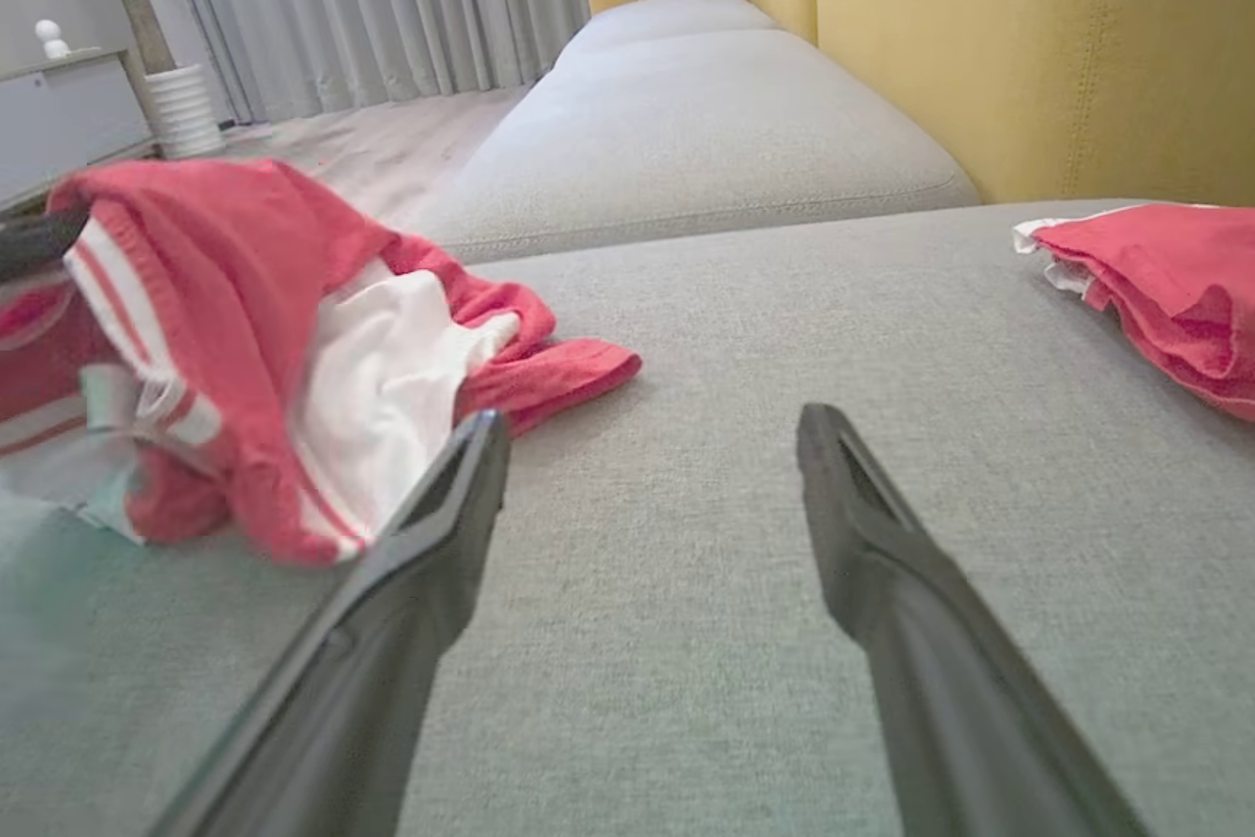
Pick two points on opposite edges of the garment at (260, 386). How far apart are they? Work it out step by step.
True size ≈ 15.2 cm
Opposite edges: (184, 538), (351, 209)
Size in pixels = √((351 − 184)² + (538 − 209)²) = 369 px
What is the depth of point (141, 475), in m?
0.249
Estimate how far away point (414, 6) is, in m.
3.443
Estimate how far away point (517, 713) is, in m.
0.191
